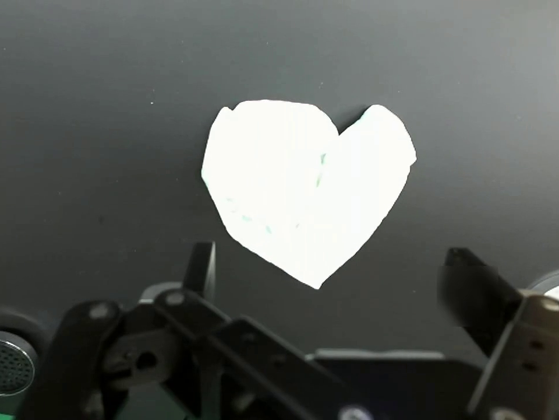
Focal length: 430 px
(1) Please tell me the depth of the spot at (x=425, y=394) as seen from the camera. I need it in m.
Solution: Approximately 0.087 metres.
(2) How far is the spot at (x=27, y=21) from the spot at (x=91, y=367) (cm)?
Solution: Approximately 41.9 centimetres.
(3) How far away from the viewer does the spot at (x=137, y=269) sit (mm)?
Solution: Approximately 508 millimetres.
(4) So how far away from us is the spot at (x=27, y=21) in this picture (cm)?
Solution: Approximately 38.9 centimetres.
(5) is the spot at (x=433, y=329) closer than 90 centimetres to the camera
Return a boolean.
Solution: True
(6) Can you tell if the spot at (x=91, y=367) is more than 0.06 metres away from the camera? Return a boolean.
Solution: True
